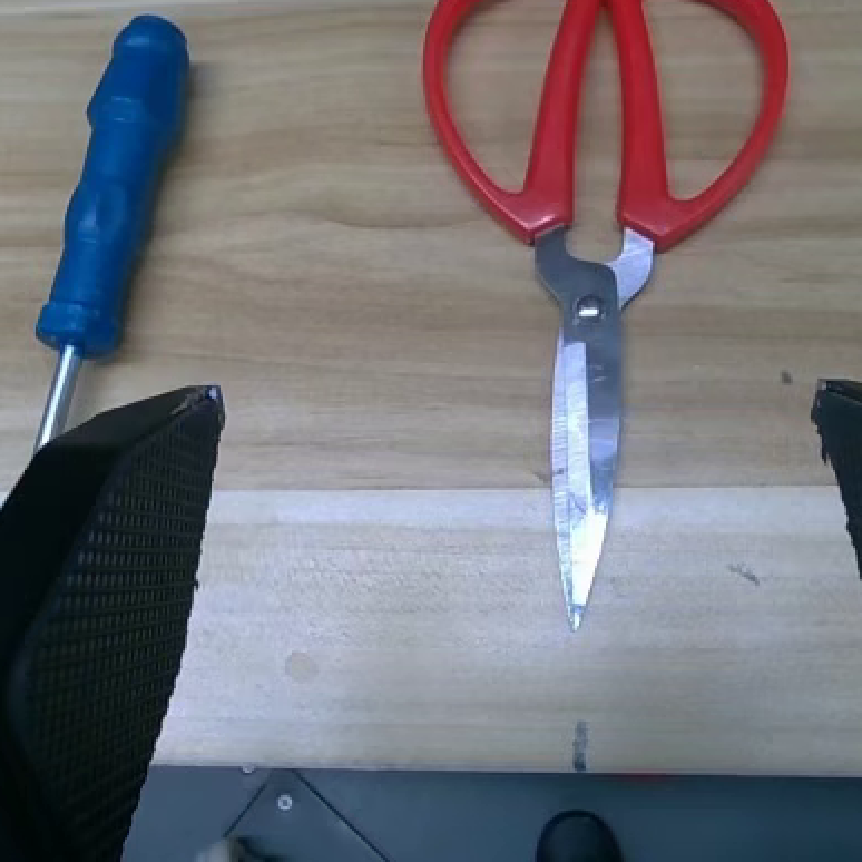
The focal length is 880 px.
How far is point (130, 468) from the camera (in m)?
0.08
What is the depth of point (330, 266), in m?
0.21
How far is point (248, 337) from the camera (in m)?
0.20
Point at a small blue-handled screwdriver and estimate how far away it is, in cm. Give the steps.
Pixel: (121, 183)
Edges: (64, 223), (141, 246)
Span in the image = sqrt((141 - 64)**2 + (246 - 223)**2) = 80 px
Physical span ~ 1.7 cm
Distance = focal length * physical span / span in the image = 880 * 1.7 / 80 = 18.7 cm
